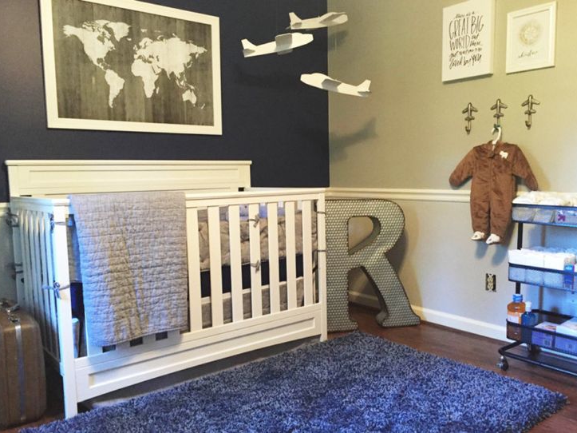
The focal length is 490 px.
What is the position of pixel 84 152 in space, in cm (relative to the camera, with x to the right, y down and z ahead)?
(-111, -34, 266)

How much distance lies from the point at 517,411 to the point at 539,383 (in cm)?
39

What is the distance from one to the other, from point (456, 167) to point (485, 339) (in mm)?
1010

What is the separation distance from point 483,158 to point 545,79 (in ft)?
1.63

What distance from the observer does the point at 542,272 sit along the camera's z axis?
7.55ft

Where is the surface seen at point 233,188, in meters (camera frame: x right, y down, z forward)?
(-0.36, -0.18, 3.24)

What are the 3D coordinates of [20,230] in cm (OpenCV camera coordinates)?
(-129, 7, 235)

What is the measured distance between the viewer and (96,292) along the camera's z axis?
190 centimetres

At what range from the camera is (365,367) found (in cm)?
235

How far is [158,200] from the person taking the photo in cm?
206

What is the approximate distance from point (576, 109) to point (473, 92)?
578mm

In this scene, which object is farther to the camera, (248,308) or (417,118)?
(417,118)

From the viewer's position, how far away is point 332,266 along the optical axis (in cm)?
297

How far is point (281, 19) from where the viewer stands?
347 centimetres

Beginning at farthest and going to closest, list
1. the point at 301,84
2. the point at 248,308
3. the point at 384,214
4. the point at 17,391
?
the point at 301,84 → the point at 384,214 → the point at 248,308 → the point at 17,391

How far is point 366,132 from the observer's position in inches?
137

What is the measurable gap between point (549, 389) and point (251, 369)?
1327mm

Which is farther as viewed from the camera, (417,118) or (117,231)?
(417,118)

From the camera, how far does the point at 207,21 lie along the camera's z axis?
306 centimetres

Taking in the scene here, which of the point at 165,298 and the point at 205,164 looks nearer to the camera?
the point at 165,298

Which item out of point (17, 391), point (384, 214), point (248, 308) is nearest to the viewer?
point (17, 391)

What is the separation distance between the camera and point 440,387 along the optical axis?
211 centimetres

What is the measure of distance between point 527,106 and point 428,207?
83 centimetres
